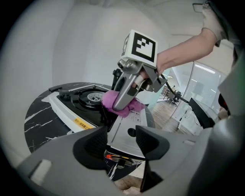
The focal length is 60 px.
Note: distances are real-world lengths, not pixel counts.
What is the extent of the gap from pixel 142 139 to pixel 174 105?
5230mm

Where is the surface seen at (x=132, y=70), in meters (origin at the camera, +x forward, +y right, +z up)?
(0.113, 0.021, 0.058)

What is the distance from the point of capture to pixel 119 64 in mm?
143

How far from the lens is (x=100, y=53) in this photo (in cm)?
68.5

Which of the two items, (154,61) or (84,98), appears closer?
(154,61)

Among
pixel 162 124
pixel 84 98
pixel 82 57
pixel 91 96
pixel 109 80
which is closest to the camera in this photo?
pixel 84 98

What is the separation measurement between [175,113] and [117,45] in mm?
3526

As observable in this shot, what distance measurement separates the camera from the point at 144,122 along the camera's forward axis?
0.494 ft

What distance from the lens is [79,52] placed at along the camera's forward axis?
0.547 meters

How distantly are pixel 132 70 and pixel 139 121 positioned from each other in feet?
0.421

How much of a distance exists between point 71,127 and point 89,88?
0.624 feet

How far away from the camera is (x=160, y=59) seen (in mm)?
113

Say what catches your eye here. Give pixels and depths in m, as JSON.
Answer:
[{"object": "cloth", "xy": [109, 98], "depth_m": 0.148}]

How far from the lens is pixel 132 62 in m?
0.108

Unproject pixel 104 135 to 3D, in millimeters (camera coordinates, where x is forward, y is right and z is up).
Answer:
(74, -26, -55)

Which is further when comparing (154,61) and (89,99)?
(89,99)

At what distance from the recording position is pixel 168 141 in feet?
0.128

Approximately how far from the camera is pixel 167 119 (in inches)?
79.12
